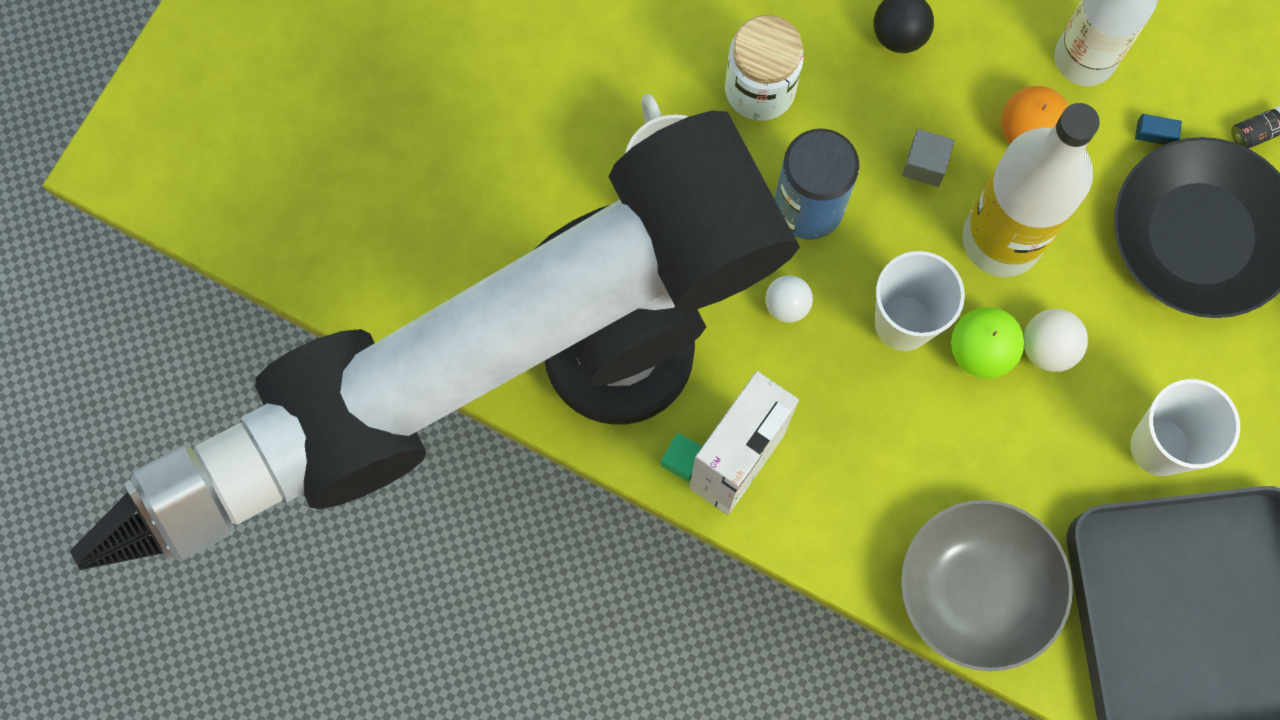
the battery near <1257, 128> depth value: 5.6 ft.
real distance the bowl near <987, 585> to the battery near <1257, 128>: 1.6 ft.
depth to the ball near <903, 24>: 5.6 ft.
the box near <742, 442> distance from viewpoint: 4.9 ft.
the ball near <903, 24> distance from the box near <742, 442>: 1.5 ft.
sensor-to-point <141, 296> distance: 8.6 ft.
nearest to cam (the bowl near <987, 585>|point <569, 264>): Point <569, 264>.
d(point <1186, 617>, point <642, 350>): 1.8 ft.
